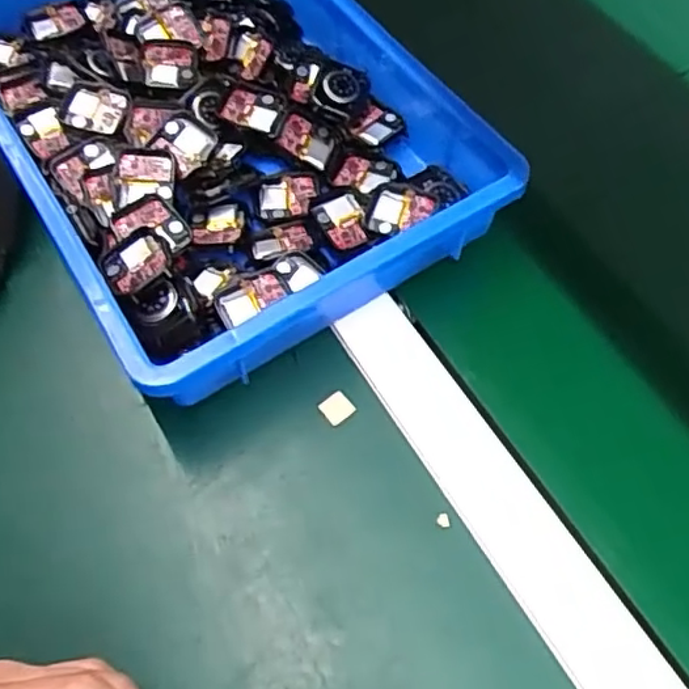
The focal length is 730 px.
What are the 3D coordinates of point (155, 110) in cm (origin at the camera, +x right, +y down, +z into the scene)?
(-12.2, -15.1, 47.0)

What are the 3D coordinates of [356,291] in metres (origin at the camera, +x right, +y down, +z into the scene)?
(0.007, -0.030, 0.410)

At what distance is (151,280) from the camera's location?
1.303 feet

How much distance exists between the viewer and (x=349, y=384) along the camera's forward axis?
42.1cm

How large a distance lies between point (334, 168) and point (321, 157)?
1.4cm

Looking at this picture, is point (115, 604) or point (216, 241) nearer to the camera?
point (115, 604)

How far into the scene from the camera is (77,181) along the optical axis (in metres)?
0.46

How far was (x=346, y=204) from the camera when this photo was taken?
0.46 m

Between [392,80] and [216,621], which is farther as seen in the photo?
[392,80]

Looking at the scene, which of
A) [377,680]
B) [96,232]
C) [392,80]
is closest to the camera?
[377,680]

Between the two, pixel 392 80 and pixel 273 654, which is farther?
pixel 392 80

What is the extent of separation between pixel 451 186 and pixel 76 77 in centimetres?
26.3

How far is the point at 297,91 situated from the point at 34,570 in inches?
12.81

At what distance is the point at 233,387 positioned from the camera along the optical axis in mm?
414

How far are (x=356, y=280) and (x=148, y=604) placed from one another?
0.19 meters

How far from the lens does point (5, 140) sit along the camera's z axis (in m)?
0.43

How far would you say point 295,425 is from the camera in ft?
1.35

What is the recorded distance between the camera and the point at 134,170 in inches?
17.69

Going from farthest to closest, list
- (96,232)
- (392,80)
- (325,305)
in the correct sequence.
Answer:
1. (392,80)
2. (96,232)
3. (325,305)

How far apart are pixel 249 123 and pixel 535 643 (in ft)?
1.15

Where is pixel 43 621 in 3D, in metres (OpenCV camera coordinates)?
(-0.142, 0.130, 0.364)

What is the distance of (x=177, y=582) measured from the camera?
1.229 ft

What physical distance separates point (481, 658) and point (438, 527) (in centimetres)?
6.4
